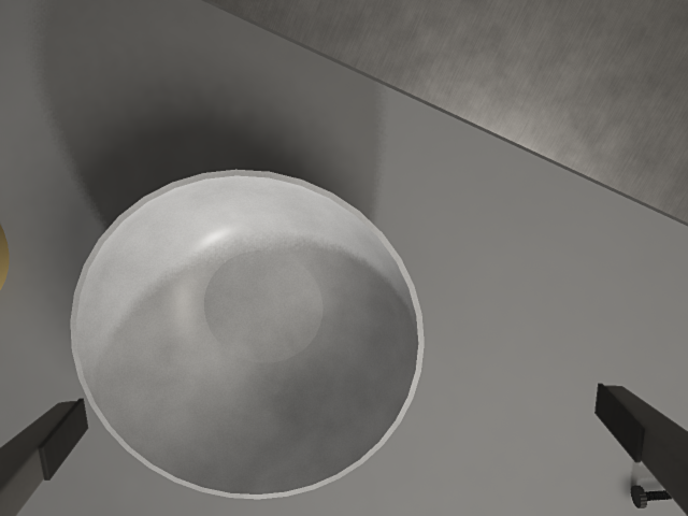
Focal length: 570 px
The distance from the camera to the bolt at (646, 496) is 38cm.
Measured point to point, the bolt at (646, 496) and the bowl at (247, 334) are 29cm apart.
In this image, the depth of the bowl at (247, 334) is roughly 36cm.
